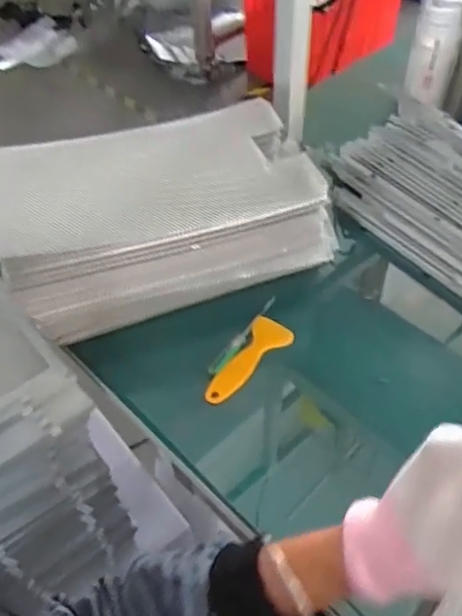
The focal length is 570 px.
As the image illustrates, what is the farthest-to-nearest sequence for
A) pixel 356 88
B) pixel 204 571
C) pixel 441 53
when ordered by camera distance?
pixel 356 88 > pixel 441 53 > pixel 204 571

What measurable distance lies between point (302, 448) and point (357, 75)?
3.597 ft

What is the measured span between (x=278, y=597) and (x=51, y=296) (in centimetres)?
41.5

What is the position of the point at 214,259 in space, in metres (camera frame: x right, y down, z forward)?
(-0.019, -0.054, 0.658)

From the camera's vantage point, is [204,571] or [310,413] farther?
[310,413]

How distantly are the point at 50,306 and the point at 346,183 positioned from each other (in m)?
0.447

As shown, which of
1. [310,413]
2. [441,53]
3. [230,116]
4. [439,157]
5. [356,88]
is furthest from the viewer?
[310,413]

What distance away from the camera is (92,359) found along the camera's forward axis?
28.39 inches

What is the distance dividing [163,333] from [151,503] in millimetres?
501

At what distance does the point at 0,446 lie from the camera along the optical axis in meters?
0.567

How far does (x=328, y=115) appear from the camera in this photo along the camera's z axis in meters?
1.514

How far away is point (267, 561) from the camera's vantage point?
0.314 meters

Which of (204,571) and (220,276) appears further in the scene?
(220,276)

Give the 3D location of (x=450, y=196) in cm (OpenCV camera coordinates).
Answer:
(27.9, -14.1, 73.3)

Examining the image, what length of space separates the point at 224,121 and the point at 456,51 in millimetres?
442

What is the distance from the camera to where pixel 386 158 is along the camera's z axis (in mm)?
807

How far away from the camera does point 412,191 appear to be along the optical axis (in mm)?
757

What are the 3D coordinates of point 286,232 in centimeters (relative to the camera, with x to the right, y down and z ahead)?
(6.3, -8.5, 65.5)

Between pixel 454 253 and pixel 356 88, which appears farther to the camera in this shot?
pixel 356 88

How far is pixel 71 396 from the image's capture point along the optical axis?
0.610 meters

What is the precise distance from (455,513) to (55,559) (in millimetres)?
713

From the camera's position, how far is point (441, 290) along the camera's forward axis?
2.342 feet

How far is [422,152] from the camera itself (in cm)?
78.2
